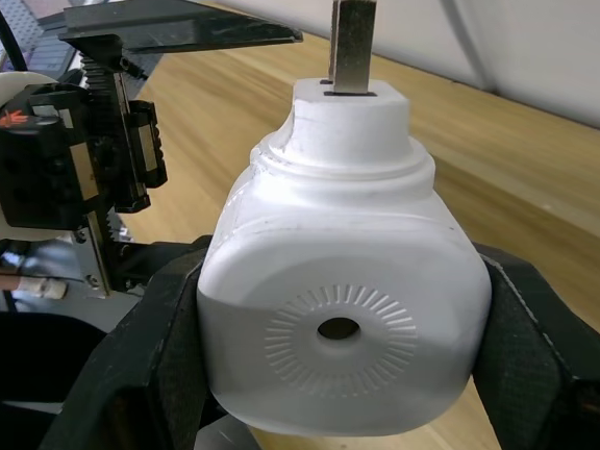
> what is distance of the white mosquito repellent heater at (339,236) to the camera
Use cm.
6.9 cm
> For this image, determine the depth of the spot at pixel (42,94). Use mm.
129 mm
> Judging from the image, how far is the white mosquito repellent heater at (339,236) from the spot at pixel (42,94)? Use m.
0.117 m
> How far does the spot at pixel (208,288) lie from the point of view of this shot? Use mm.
73 mm
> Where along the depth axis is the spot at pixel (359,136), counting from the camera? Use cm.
7.1 cm
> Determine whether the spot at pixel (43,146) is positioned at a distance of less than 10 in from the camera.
Yes
